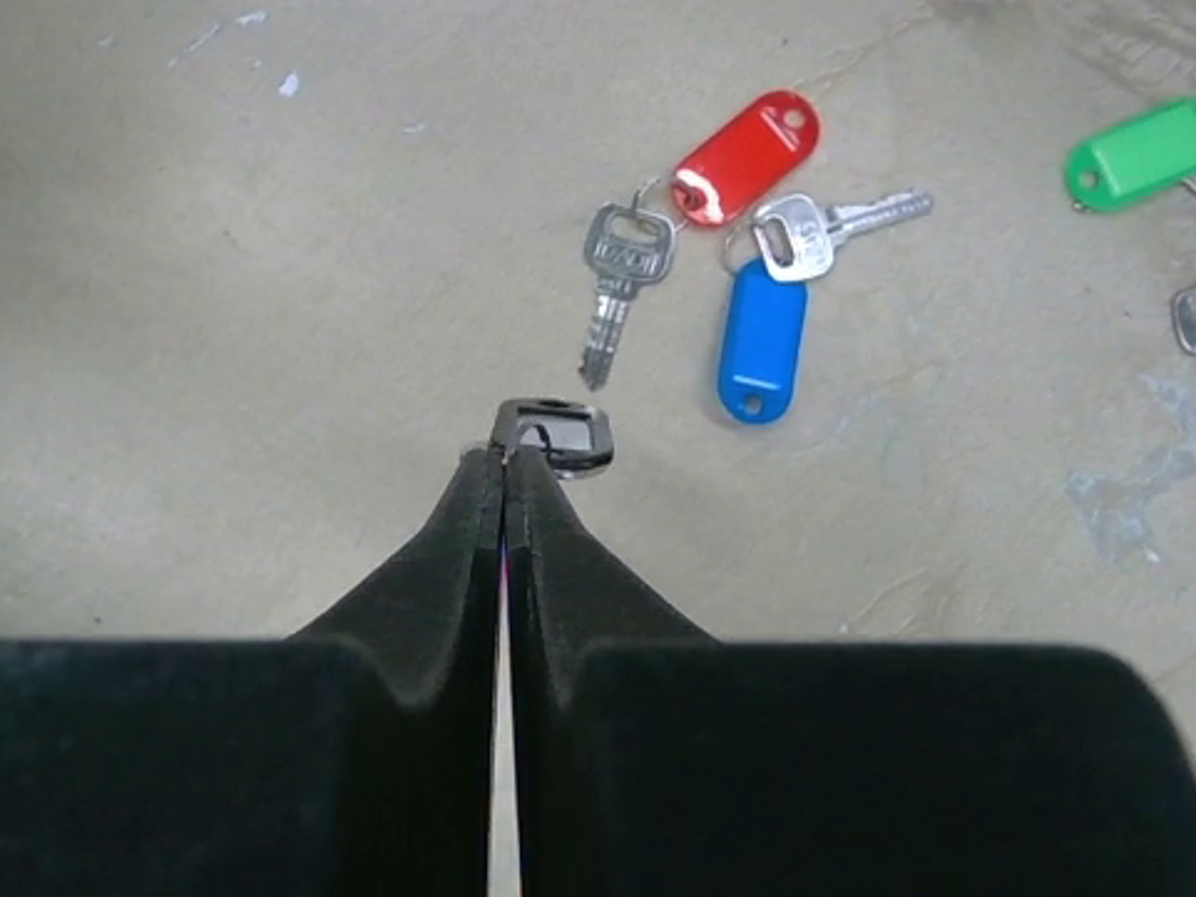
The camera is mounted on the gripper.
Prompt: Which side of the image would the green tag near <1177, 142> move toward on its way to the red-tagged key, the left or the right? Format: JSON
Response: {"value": "left"}

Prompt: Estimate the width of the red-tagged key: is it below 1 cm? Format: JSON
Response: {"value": false}

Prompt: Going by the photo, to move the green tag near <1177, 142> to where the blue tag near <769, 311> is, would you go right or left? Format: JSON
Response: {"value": "left"}

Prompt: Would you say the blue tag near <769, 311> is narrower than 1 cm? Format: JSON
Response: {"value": false}

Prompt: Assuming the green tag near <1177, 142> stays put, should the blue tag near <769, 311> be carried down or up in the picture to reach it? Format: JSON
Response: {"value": "up"}

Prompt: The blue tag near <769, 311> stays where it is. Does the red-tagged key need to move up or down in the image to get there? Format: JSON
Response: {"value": "down"}

